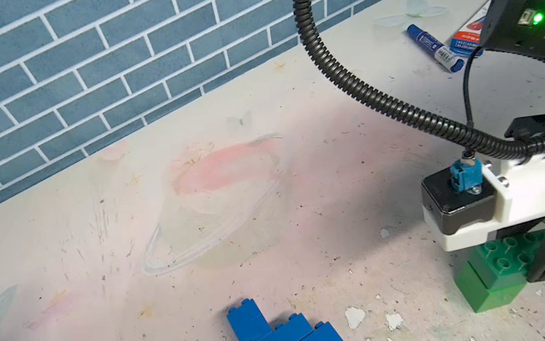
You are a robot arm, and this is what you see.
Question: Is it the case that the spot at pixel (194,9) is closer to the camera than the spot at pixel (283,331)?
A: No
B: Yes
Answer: A

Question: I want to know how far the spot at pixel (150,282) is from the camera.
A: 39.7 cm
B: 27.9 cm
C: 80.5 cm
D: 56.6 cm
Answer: A

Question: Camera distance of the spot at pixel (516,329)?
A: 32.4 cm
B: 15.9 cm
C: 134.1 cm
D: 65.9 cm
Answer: A

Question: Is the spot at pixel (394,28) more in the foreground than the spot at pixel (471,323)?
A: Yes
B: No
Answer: B

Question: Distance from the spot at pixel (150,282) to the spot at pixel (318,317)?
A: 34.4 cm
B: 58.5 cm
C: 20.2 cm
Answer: C

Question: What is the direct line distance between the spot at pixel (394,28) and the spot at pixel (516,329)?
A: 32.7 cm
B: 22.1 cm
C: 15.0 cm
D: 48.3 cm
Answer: D

